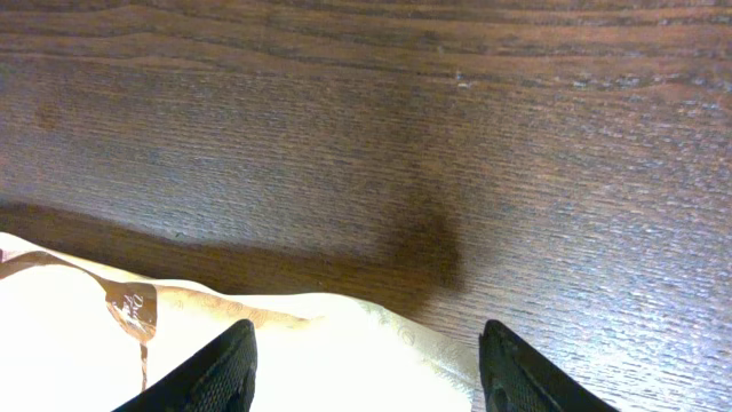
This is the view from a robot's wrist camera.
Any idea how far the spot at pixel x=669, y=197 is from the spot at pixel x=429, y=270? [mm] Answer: 65 mm
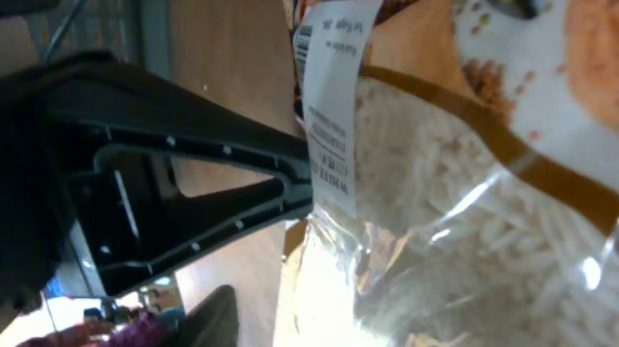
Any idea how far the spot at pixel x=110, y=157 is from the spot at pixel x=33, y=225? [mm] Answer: 29 mm
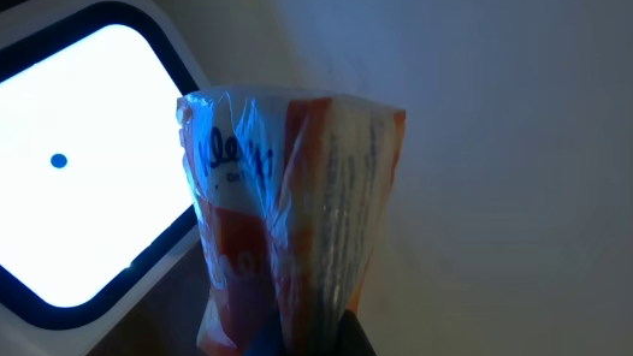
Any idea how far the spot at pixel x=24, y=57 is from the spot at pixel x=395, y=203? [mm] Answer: 156 mm
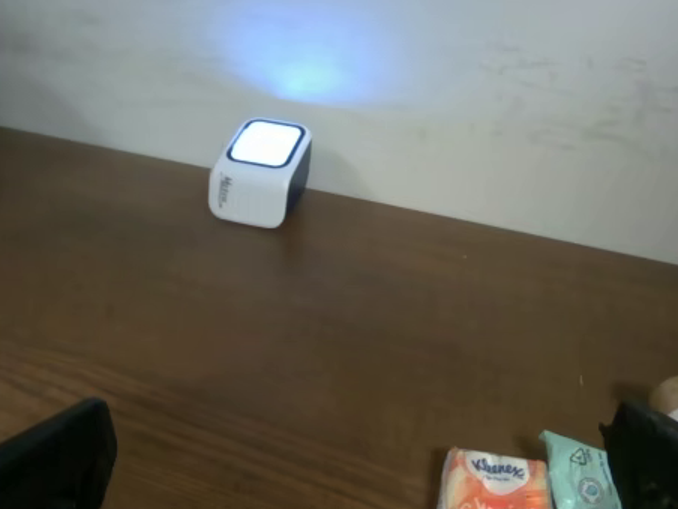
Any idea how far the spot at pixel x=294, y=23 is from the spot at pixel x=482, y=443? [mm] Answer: 494 mm
